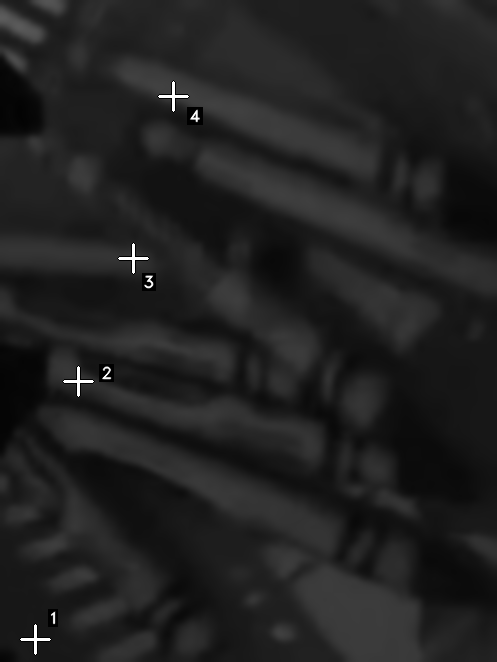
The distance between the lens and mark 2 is 18.4 cm.
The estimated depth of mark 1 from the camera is 16.4 cm.
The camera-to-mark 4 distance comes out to 16.6 cm.
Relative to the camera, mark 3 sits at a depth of 18.3 cm.
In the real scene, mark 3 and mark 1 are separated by 6.4 cm, point to point.
